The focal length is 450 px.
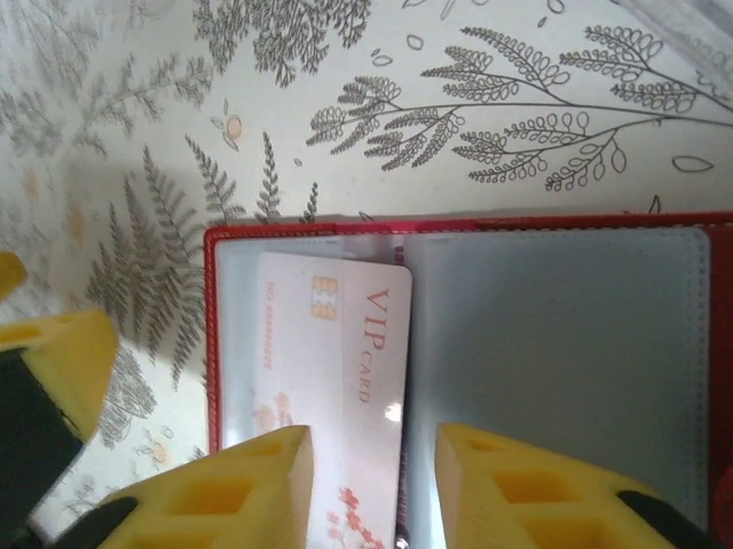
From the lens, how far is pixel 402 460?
0.392 ft

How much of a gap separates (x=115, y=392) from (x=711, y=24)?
25.2cm

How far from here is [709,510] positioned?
8.5 cm

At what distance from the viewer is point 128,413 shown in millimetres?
209

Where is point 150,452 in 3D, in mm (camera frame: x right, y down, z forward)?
(-99, 80, 200)

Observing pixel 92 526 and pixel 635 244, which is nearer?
pixel 92 526

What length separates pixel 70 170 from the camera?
22.6cm

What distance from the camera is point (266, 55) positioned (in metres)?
0.145

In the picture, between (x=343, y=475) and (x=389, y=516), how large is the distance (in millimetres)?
17

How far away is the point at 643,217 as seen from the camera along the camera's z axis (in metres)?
0.089

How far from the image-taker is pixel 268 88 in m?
0.146

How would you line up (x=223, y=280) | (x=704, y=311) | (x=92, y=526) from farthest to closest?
(x=223, y=280) > (x=704, y=311) > (x=92, y=526)

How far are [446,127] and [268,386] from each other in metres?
0.096

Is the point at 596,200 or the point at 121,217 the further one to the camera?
the point at 121,217

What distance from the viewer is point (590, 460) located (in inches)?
3.72

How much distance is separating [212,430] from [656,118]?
170 millimetres

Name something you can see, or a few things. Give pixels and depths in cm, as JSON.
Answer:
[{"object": "open holder", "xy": [550, 343], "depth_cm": 9.7}]

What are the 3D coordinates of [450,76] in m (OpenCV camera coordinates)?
(0.020, -0.049, 0.111)
